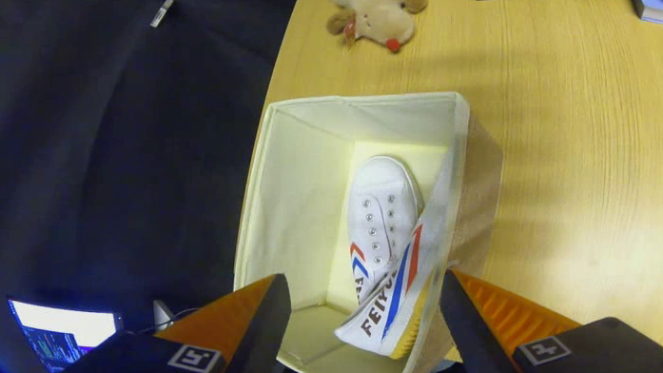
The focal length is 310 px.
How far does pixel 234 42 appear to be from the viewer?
0.942 metres

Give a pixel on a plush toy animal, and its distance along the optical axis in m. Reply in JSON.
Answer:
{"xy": [373, 5], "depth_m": 0.378}

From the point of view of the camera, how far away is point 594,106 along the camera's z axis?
0.238 m

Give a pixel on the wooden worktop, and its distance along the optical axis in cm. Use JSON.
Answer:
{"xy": [604, 165], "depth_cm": 23.0}

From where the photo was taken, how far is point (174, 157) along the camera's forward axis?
34.33 inches

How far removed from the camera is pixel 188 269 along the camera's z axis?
36.29 inches

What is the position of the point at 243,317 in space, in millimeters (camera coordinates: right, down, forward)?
(-36, 60, 111)

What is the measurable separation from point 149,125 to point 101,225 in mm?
372

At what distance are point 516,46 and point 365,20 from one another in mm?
216

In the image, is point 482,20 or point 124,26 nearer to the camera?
point 482,20

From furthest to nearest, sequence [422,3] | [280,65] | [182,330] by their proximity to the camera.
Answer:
1. [280,65]
2. [422,3]
3. [182,330]

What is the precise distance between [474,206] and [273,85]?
1.704 ft

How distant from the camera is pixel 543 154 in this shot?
278mm

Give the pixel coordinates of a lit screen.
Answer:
(62,336)

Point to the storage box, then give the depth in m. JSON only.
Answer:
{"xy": [309, 184], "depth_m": 0.365}

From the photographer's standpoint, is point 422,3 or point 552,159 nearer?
point 552,159

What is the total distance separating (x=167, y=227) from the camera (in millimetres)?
874

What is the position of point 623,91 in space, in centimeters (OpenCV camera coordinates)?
(31.4, -10.9, 21.0)

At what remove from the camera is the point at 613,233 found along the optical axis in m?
0.216

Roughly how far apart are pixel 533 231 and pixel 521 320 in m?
0.235

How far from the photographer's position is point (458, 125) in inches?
6.74
